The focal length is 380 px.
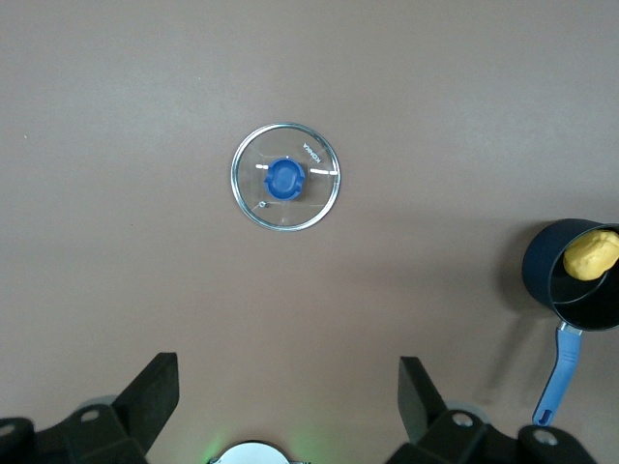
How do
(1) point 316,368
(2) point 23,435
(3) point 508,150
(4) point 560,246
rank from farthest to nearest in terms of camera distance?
1. (1) point 316,368
2. (3) point 508,150
3. (4) point 560,246
4. (2) point 23,435

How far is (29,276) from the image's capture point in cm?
62.3

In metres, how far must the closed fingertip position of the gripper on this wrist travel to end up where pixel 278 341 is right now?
0.512

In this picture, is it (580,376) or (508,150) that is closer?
(508,150)

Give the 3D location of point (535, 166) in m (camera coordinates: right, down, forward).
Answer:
(0.366, -0.114, 0.612)

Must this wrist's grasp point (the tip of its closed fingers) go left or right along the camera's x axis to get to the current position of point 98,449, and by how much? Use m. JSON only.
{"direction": "left", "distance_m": 0.039}

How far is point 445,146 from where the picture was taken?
601 mm

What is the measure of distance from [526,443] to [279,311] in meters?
0.569

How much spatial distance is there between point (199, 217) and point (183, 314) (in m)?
0.174

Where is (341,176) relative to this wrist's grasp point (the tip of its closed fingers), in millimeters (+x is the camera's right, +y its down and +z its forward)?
(58, -159, 441)

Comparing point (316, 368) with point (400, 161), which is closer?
point (400, 161)

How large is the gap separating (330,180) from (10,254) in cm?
54.2

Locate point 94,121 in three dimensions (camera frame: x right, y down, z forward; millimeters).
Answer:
(-339, -178, 577)

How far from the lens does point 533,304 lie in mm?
659

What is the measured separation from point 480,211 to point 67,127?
2.215ft

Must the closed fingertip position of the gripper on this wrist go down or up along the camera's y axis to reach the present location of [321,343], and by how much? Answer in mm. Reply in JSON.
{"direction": "down", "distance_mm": 128}

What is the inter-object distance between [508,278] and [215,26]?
0.629m

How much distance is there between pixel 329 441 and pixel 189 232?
0.466 metres

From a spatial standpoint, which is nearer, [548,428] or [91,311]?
[548,428]

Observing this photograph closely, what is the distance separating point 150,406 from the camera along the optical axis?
0.409 feet

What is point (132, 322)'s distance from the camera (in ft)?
2.114

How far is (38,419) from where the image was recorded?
26.60 inches

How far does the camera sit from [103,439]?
0.303 ft

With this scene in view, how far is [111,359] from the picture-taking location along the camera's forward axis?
2.155ft

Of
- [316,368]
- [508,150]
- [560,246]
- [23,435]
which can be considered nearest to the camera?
[23,435]

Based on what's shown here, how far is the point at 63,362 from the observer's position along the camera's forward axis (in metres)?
0.655

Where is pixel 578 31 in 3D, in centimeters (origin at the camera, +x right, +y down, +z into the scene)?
(41.0, -31.5, 57.3)
